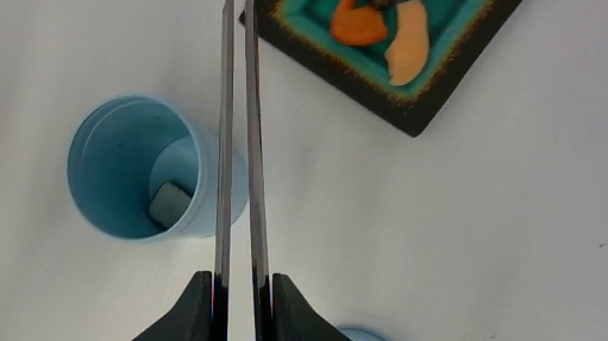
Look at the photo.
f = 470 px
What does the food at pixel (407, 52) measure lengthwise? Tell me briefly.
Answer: It measures roughly 2.9 inches.
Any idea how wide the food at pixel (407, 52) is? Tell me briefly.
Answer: Best guess: 1.3 inches.
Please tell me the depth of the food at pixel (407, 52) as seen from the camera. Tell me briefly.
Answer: Roughly 16.3 inches from the viewpoint.
